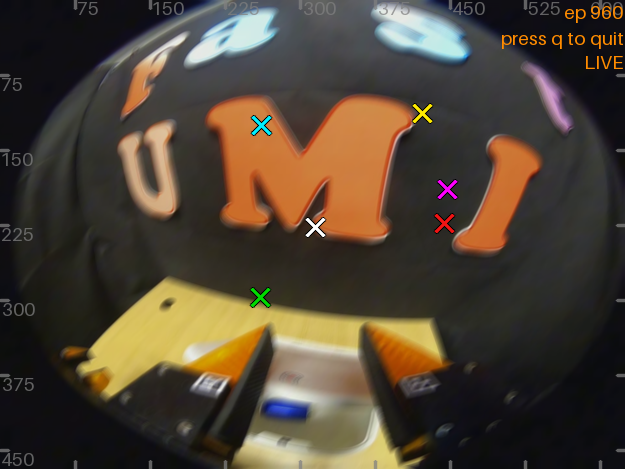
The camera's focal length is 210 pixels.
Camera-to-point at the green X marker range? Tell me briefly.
Around 586 mm.
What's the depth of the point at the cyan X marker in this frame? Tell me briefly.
About 299 mm from the camera.
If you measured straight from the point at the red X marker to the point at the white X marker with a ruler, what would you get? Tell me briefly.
I'd say 250 mm.
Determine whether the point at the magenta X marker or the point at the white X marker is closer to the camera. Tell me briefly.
Going with the point at the magenta X marker.
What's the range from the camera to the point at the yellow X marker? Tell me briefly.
Around 241 mm.
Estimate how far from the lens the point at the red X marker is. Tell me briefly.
Roughly 338 mm.
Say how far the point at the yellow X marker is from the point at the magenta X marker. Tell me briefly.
My estimate is 153 mm.
